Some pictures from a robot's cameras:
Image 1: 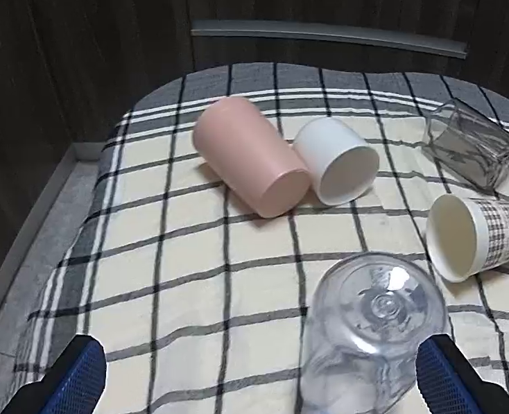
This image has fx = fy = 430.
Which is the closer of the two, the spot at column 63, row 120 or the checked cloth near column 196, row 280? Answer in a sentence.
The checked cloth near column 196, row 280 is closer.
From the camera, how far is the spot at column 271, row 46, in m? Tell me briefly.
Estimated at 0.856 m.
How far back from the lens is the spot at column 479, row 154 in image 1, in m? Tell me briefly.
Somewhere near 0.392 m.
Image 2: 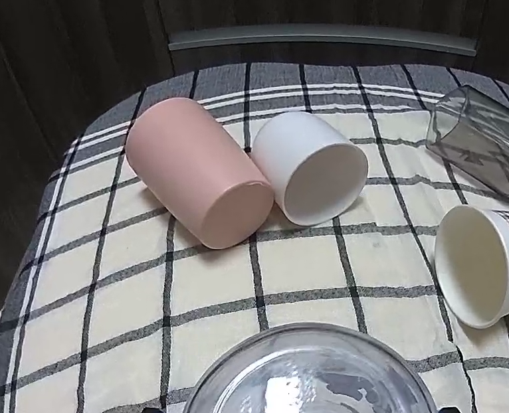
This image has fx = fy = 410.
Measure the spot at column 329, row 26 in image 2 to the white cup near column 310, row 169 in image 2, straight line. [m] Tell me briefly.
Around 0.559 m, point to point.
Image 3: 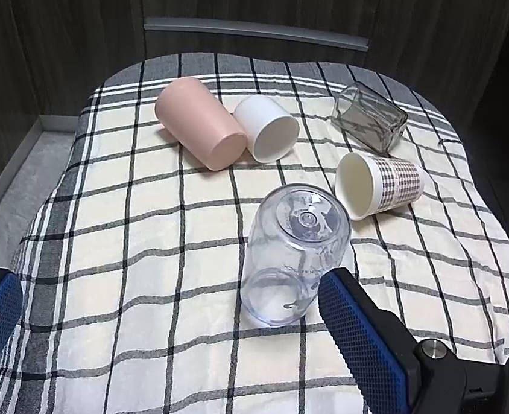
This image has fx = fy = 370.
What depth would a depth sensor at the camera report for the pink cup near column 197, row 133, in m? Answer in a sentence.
The depth is 0.404 m.
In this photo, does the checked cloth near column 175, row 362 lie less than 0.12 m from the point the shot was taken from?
Nope
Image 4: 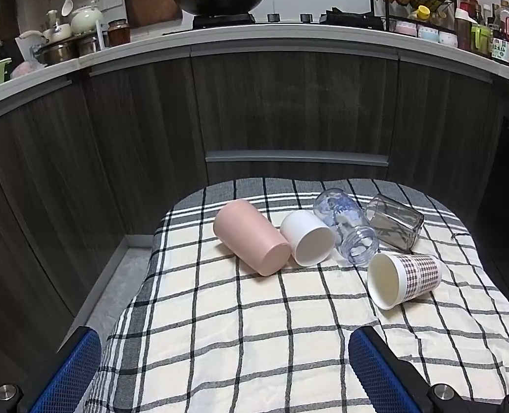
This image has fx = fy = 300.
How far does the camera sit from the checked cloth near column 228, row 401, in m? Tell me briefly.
Around 0.259 m.
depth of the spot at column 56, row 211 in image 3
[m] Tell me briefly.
Estimated at 0.363 m.
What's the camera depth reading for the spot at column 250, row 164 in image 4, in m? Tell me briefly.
About 0.954 m.
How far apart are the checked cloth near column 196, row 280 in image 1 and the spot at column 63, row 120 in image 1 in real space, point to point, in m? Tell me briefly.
Somewhere around 0.901 m.
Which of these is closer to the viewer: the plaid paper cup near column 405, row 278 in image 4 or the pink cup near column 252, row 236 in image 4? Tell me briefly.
Closer: the plaid paper cup
